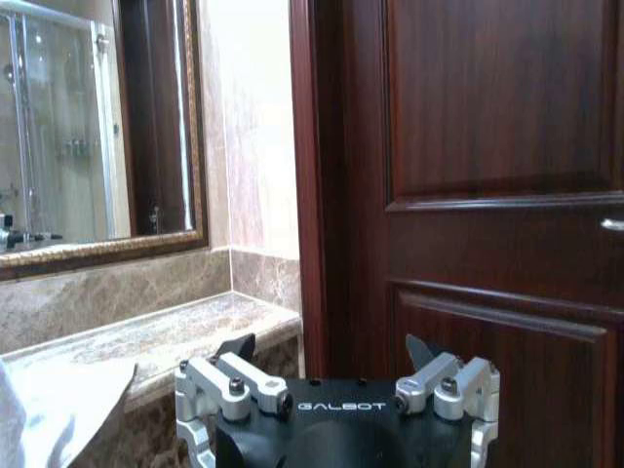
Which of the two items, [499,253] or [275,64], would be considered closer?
[499,253]

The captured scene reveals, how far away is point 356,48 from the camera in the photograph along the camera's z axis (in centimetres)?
79.2

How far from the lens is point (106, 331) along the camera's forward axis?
80.2cm

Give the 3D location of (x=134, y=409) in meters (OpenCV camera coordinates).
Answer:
(-0.327, 0.227, 0.560)

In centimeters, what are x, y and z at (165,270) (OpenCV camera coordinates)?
(-45.5, 7.0, 94.0)

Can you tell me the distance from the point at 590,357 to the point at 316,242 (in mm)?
539

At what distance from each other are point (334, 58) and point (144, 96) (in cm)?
123.9

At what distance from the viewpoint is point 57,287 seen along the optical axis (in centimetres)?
76.4

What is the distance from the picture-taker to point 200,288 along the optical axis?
1017 mm

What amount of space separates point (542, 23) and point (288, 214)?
0.60 meters

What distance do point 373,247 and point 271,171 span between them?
1.111ft

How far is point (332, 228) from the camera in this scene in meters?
0.82

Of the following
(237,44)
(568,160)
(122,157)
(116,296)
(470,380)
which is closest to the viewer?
(470,380)

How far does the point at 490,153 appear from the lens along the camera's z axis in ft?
1.96

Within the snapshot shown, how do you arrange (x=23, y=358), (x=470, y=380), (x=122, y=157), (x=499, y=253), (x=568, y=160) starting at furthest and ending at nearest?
1. (x=122, y=157)
2. (x=23, y=358)
3. (x=499, y=253)
4. (x=568, y=160)
5. (x=470, y=380)

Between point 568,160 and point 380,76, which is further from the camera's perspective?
point 380,76

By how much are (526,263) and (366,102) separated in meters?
0.44

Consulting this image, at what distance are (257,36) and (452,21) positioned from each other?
21.74 inches

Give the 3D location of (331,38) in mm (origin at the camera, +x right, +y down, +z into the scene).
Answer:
(30, -374, 796)

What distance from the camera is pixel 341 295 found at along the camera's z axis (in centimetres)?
84.5

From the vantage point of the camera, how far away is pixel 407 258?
2.404ft

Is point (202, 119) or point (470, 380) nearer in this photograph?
point (470, 380)

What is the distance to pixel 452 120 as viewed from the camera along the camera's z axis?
2.109ft
